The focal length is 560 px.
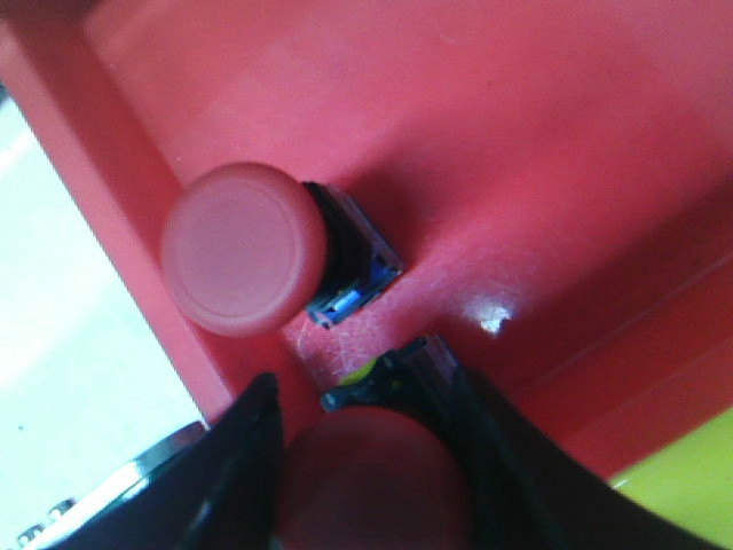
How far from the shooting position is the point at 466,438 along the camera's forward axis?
10.0 cm

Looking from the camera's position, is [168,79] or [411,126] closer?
[411,126]

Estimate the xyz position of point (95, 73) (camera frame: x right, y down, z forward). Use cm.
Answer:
(-10.3, -7.2, 21.9)

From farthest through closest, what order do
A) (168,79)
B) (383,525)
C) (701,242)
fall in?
(168,79) → (701,242) → (383,525)

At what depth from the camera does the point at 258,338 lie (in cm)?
19.3

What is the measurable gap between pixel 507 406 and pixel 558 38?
12.9 cm

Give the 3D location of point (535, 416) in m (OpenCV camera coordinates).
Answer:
(0.049, 0.044, 0.161)

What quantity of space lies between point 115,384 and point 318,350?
0.088m

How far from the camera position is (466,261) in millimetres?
182

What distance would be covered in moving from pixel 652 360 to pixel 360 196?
0.101 meters

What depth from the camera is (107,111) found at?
0.690 ft

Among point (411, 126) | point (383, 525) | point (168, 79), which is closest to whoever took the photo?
point (383, 525)

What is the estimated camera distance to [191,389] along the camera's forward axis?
6.95 inches

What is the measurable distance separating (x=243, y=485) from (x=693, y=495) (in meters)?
0.144

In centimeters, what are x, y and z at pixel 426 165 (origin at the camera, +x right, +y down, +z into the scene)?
(2.1, -3.2, 18.7)

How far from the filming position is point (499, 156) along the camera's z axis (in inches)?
7.11

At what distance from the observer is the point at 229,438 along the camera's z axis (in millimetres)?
86

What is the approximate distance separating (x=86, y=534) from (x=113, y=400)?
0.174 m

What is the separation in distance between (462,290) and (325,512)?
0.104 m

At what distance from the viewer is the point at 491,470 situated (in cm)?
8.6

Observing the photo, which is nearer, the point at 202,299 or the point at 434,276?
the point at 202,299

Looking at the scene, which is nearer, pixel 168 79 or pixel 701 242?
pixel 701 242

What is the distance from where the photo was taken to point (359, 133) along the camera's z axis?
0.194 meters
